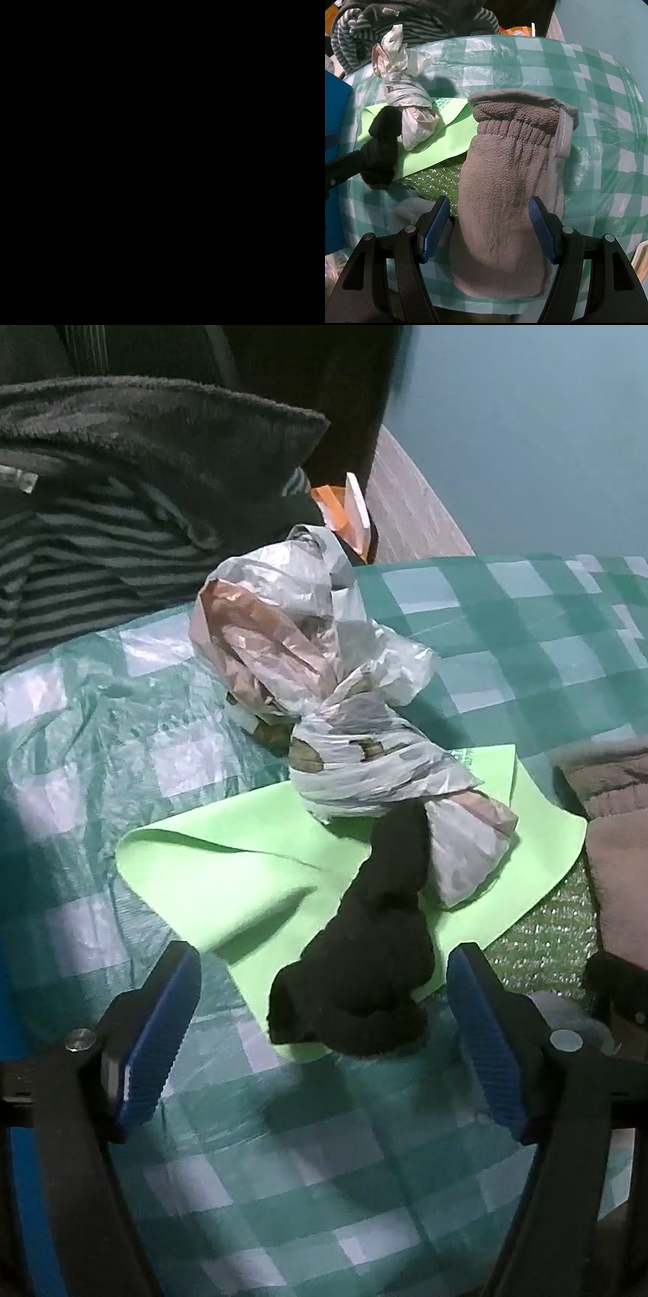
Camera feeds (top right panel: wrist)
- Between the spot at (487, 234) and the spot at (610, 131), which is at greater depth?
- the spot at (610, 131)
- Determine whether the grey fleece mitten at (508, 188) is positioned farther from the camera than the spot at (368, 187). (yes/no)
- no
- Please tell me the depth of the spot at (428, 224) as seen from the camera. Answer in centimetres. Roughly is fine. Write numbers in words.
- eight centimetres
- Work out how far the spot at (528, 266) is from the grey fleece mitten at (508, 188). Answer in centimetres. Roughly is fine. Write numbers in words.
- seven centimetres
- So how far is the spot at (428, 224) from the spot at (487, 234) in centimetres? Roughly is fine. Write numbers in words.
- four centimetres
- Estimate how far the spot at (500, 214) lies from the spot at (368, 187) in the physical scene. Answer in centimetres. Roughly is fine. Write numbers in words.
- eighteen centimetres
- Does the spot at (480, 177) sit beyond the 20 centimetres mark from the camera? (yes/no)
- no
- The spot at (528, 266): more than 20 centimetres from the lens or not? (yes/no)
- no
